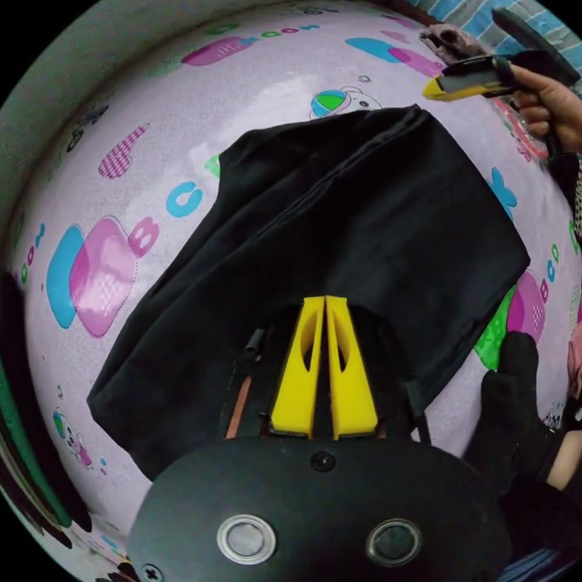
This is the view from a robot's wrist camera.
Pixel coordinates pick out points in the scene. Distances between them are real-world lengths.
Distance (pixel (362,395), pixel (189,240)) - 7.7 inches
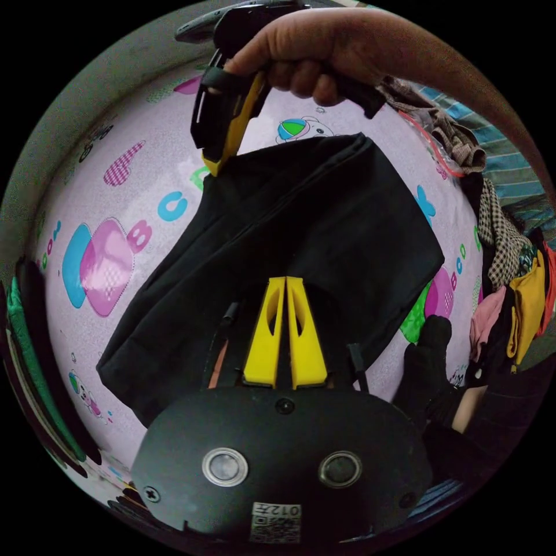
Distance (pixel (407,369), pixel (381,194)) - 11.5 inches
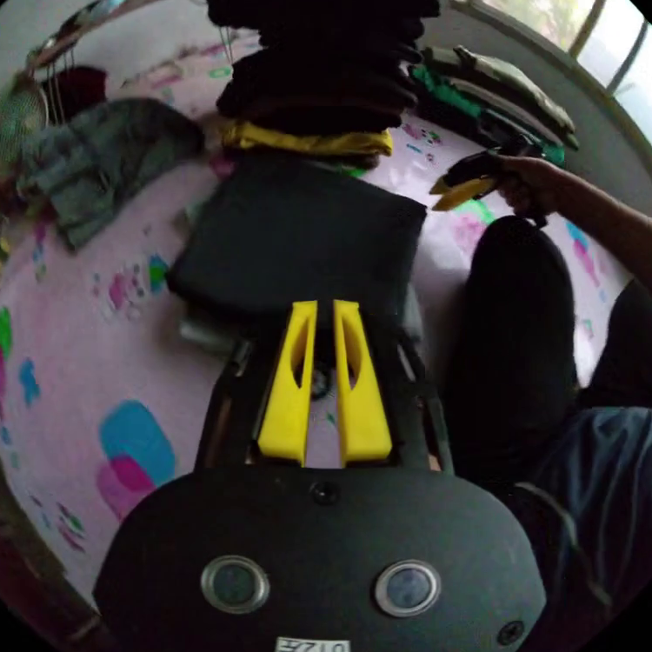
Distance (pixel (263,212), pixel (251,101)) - 8.2 inches
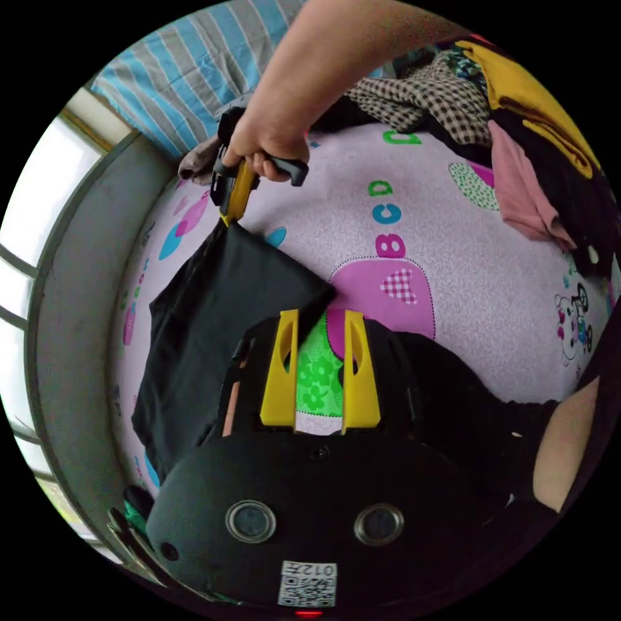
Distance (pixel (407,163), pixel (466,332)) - 12.0 inches
